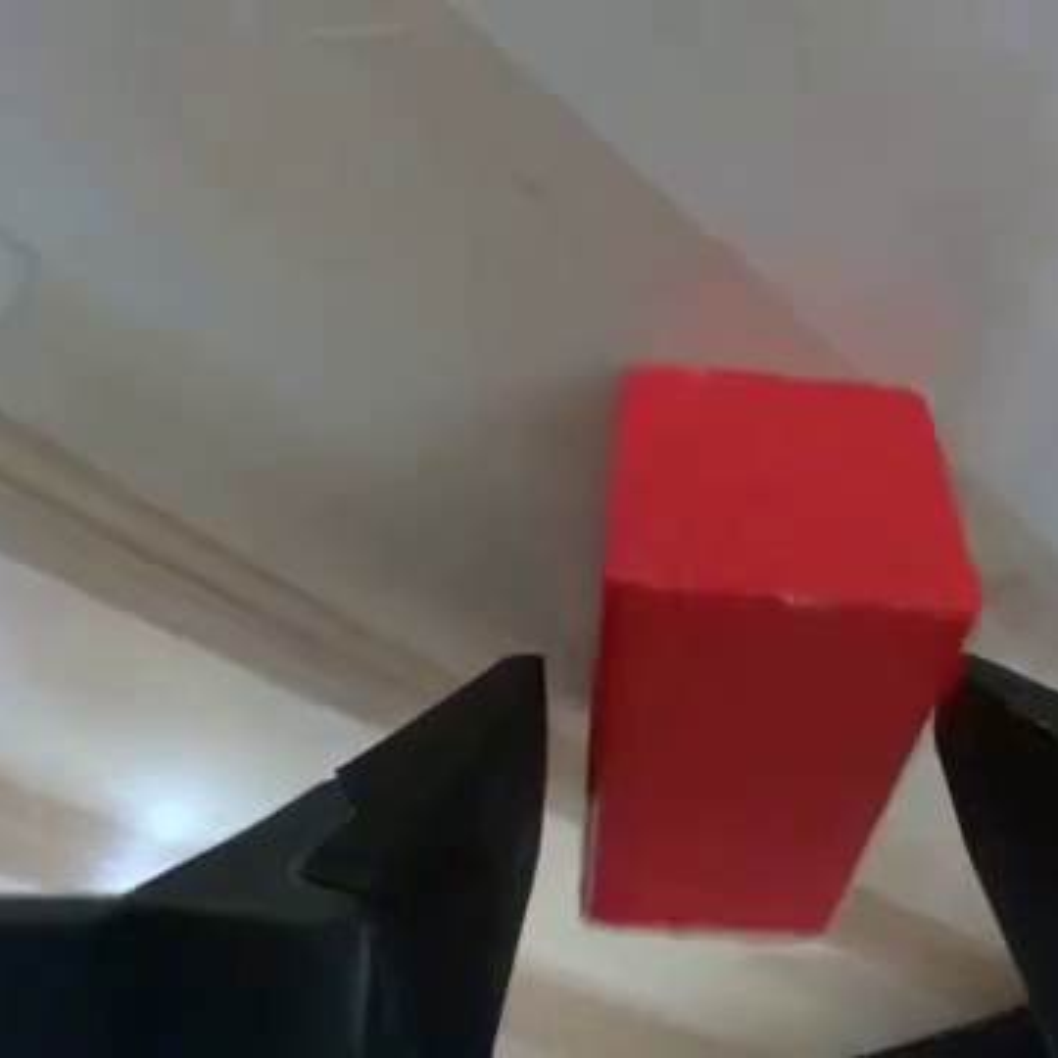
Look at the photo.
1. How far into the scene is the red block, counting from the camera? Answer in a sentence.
The image puts the red block at a depth of 8.2 cm.
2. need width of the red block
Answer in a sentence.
In reality, the red block is 3.2 cm wide.
